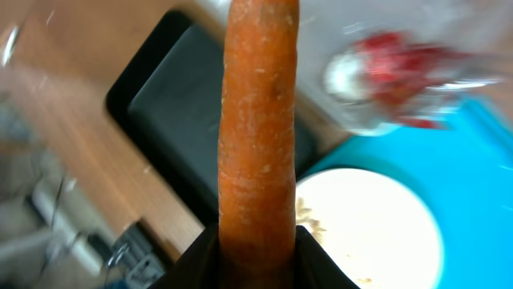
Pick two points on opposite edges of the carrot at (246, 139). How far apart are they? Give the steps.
Actual size ≈ 2.3 cm
Opposite edges: (219, 139), (293, 140)
Apparent size = sqrt((293 - 219)^2 + (140 - 139)^2) = 74 px
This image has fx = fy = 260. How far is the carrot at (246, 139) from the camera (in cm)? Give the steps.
Distance = focal length * actual size / apparent size = 260 * 2.3 / 74 = 8.1 cm
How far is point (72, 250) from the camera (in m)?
1.167
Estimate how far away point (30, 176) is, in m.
1.198
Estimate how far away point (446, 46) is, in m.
0.295
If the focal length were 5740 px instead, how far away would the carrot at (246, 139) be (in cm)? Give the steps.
Distance = focal length * actual size / apparent size = 5740 * 2.3 / 74 = 178.4 cm
